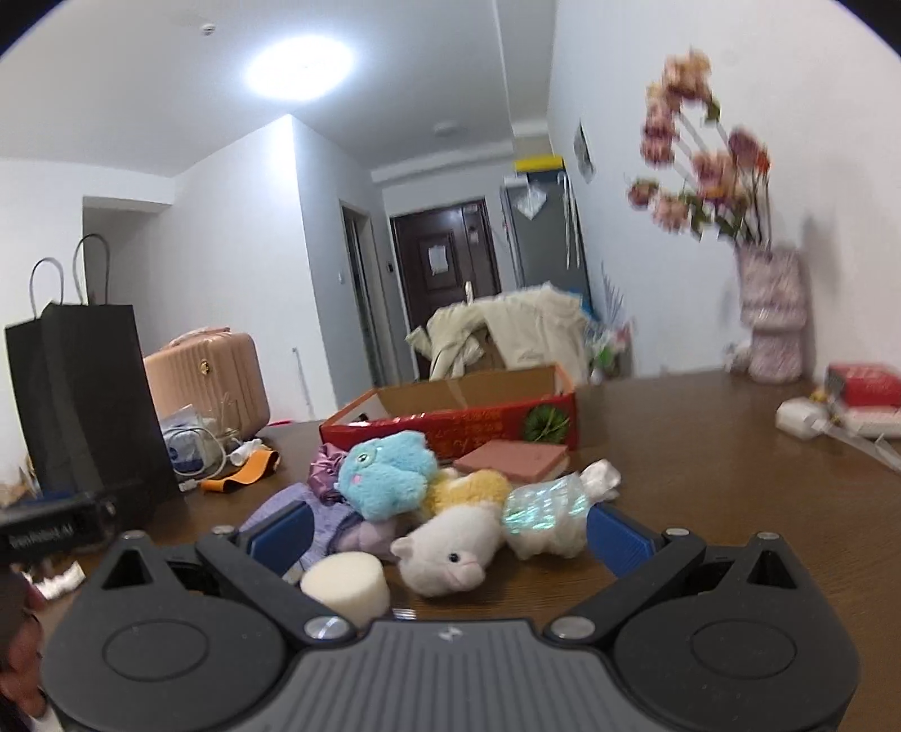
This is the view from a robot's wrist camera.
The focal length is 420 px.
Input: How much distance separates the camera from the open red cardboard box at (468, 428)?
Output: Approximately 489 millimetres.
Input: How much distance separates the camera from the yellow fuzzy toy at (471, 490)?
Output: Approximately 309 millimetres.
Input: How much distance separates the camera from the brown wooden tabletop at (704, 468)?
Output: Approximately 367 millimetres.
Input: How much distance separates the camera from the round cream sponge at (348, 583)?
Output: Approximately 257 millimetres.
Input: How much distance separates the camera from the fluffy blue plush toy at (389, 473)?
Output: Approximately 331 millimetres.
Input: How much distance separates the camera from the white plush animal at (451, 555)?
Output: Approximately 264 millimetres.
